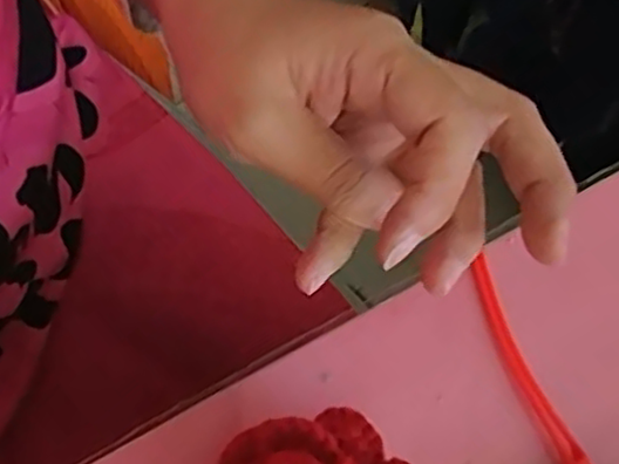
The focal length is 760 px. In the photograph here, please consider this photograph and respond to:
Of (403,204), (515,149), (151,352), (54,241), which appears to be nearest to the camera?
(403,204)

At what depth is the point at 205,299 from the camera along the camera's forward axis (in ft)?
1.696

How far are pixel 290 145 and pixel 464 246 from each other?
6.2 cm

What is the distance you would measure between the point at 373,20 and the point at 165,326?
0.321 meters

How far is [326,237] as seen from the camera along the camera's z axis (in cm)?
25.2

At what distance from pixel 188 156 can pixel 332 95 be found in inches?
12.12

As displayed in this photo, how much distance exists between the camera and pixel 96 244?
0.501 meters

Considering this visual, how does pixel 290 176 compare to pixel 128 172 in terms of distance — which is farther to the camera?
pixel 128 172

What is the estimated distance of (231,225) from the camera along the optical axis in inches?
20.99

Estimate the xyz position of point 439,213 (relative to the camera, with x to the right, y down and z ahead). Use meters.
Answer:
(0.035, -0.005, 0.219)

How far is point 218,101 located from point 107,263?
283mm

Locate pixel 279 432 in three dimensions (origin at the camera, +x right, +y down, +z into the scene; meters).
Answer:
(-0.009, 0.062, 0.231)

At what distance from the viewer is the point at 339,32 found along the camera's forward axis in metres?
0.236

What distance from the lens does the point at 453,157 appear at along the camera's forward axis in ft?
0.713

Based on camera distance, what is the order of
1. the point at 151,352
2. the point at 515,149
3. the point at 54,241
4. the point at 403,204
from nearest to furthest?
the point at 403,204 < the point at 515,149 < the point at 54,241 < the point at 151,352

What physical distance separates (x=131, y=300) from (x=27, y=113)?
0.148 m

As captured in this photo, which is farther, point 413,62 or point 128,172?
point 128,172

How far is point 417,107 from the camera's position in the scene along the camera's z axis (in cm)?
22.4

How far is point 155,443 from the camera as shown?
26.0 cm

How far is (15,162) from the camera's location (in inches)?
16.19

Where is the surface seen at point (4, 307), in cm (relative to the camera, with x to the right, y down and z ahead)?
(-18.1, 4.4, 43.6)

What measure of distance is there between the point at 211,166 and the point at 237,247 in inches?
2.47

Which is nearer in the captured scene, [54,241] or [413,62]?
[413,62]
